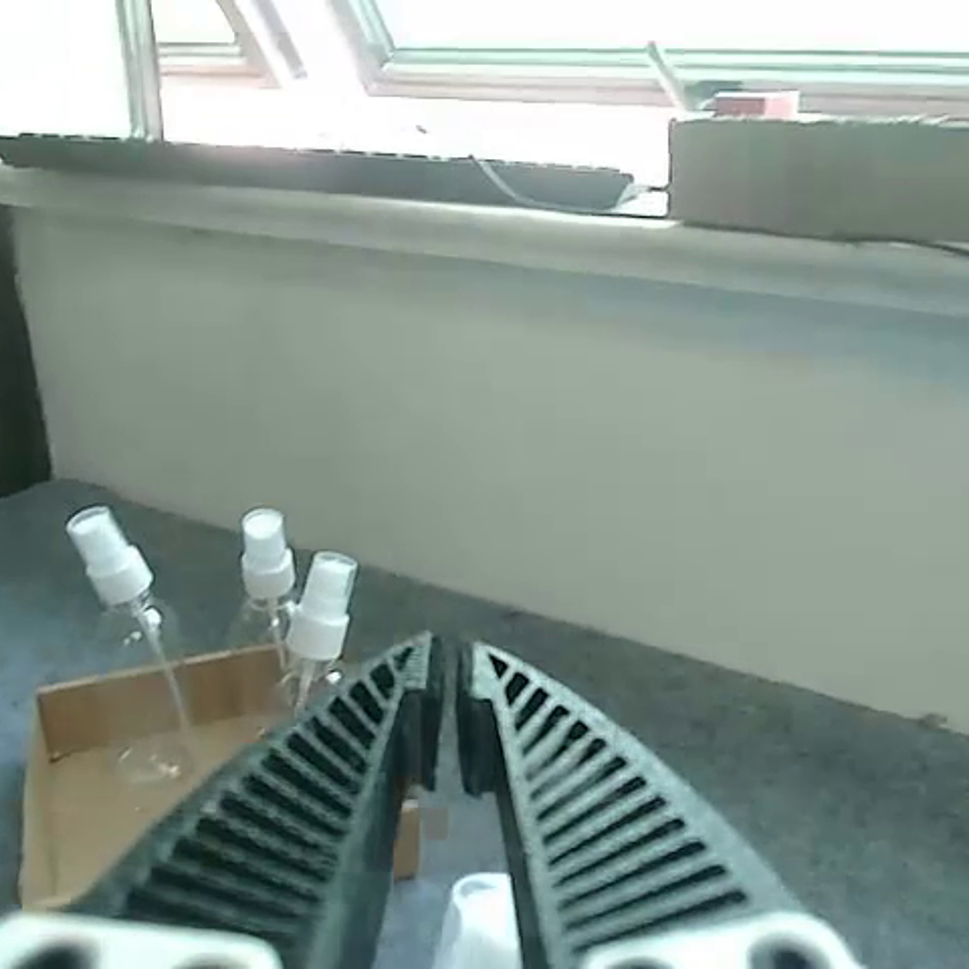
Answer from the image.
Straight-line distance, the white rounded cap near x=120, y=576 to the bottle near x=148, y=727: 9 centimetres.
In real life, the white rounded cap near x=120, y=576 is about 4 centimetres long.
